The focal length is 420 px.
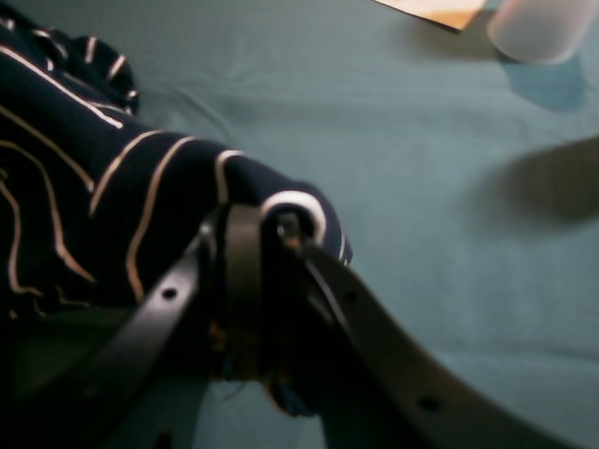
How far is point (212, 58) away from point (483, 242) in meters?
0.292

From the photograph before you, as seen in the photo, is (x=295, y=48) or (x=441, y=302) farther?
(x=295, y=48)

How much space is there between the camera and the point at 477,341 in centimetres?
30.4

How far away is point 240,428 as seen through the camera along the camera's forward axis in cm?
26.4

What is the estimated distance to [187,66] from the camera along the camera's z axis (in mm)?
399

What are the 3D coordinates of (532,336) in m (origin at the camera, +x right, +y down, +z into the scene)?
(0.163, 0.080, 0.309)

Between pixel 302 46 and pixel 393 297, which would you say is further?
pixel 302 46

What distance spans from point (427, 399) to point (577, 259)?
0.341 m

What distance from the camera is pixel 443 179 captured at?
0.364 metres

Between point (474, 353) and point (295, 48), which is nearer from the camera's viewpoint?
point (474, 353)

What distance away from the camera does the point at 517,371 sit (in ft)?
0.975

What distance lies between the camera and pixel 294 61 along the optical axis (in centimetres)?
41.1

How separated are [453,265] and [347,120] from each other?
0.504ft

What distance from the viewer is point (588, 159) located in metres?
0.385

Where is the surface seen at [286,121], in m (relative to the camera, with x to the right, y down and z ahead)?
(-0.012, -0.091, 0.378)

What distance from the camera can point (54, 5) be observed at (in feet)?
1.386

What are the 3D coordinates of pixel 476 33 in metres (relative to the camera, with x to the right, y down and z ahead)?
(0.174, -0.190, 0.447)

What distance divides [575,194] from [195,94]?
0.335m

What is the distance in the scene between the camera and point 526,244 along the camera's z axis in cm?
34.3

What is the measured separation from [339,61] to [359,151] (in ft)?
0.342

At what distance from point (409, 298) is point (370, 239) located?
0.053 m
